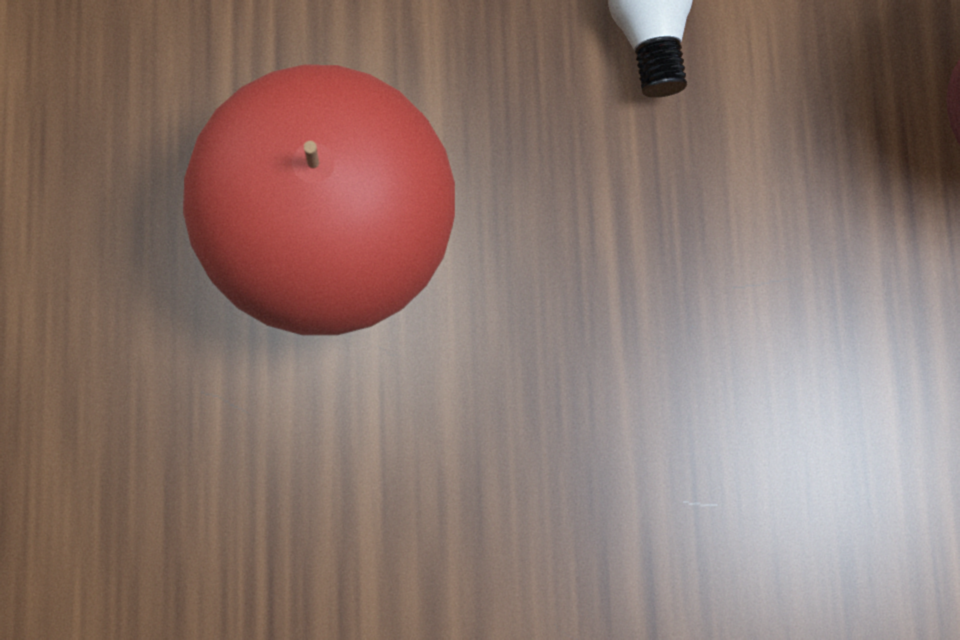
Which is the more faraway one, the bulb located at [655, 41] or point [339, 235]? Answer in JSON.
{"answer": "bulb located at [655, 41]"}
I'd like the distance from the camera to point [632, 46]. Report lengths in mm. Answer in JSON.
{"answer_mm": 316}
Straight-line distance, the bulb located at [655, 41] to point [632, 46] in mm? Answer in JSON.
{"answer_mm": 8}
Please tell me the depth of point [82, 175] as seen from the camera. Report lengths in mm. Answer in JSON.
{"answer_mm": 309}
Quick sanity check: point [650, 73] more than 800mm out from the camera? Answer in JSON.
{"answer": false}
What distance is point [333, 161] from the camera at in mm? Answer in JSON.
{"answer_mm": 255}
Depth of point [402, 99] from the viewer in mm? Answer in JSON.
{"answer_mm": 273}
Depth to point [443, 130], please. Report lengths in mm. Answer in JSON.
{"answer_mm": 317}
